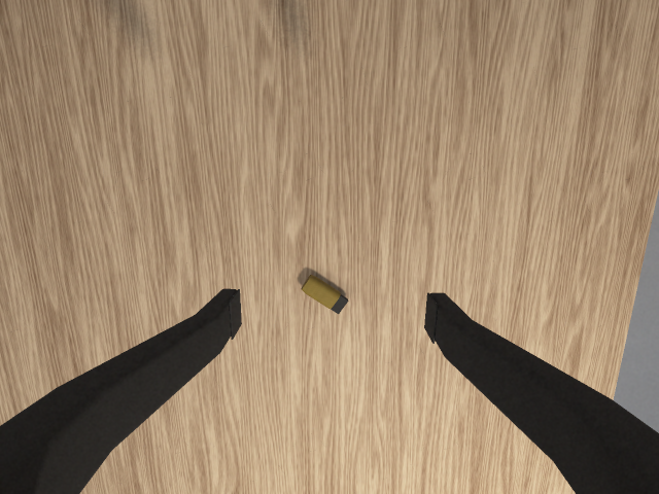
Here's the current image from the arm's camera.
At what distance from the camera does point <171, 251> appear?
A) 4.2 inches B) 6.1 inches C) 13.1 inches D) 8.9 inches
C
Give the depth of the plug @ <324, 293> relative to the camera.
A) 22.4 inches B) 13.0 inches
B
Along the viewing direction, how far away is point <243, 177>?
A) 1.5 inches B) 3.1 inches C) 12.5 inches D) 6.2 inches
C
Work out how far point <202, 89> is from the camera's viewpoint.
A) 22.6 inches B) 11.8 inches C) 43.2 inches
B
